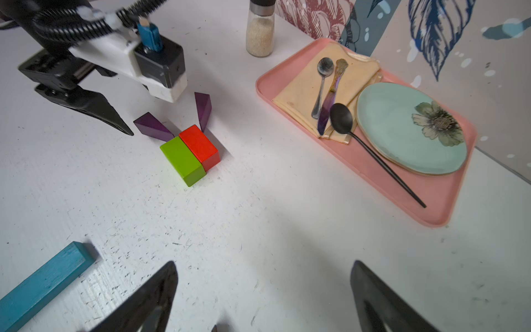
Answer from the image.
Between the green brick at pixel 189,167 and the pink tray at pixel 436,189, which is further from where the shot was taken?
pink tray
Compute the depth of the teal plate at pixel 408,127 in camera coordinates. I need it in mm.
352
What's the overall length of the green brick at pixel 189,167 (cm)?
6.6
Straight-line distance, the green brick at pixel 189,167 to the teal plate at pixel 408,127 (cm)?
39.3
